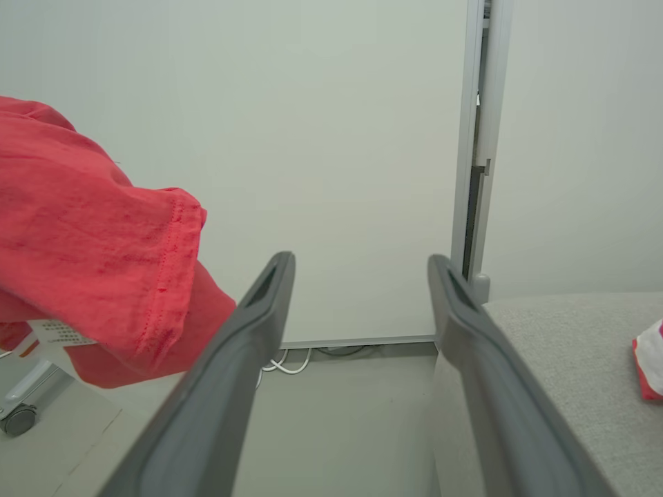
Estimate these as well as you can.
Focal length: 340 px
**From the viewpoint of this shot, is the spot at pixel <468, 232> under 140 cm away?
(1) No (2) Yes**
2

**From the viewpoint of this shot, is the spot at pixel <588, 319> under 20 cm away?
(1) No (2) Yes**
1

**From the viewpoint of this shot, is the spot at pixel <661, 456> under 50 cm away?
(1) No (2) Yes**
2

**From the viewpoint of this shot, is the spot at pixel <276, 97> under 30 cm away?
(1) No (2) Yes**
1

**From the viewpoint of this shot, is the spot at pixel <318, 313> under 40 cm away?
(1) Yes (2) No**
2

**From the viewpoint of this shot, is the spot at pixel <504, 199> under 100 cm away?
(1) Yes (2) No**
1

